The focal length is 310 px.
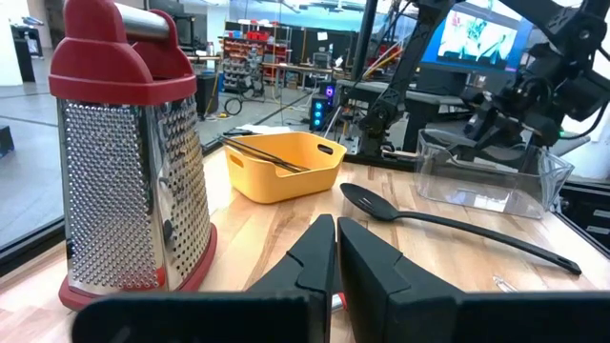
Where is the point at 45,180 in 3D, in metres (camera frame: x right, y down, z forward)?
(-1.958, 0.047, 2.276)

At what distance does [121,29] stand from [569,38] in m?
0.629

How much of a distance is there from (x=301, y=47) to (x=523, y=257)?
13.577ft

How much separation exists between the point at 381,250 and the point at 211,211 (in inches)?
17.19

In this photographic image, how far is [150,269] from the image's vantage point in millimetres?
263

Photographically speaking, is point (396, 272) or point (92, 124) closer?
point (396, 272)

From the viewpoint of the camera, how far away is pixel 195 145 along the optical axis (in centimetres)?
29.6

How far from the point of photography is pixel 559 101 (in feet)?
1.654

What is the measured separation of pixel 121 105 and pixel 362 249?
0.218 m

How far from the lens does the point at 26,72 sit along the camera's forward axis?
3.990 metres

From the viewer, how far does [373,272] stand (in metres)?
0.067

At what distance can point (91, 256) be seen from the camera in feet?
0.844

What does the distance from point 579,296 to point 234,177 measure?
0.522 m

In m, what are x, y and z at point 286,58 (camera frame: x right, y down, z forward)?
(-0.291, -1.582, 4.213)

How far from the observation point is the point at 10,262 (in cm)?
32.6

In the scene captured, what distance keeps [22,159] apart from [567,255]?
136.22 inches

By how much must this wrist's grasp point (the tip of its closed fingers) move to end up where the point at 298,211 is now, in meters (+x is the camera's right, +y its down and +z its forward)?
(-0.025, 0.041, 0.395)

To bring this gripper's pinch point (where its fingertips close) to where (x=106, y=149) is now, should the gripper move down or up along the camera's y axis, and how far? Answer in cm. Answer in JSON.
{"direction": "up", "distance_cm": 3.8}

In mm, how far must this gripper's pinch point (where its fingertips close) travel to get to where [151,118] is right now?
191

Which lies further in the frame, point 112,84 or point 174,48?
point 174,48

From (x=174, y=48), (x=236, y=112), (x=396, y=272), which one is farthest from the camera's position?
(x=236, y=112)

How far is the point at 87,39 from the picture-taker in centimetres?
20.8

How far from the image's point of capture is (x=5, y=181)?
2.198 meters

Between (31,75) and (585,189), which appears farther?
(31,75)

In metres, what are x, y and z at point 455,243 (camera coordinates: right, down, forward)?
(0.223, 0.105, 0.465)

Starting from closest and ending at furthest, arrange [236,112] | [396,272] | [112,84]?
[396,272] < [112,84] < [236,112]

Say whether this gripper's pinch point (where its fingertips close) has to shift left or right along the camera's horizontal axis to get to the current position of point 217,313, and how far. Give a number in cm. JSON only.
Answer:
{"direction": "left", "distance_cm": 2.1}
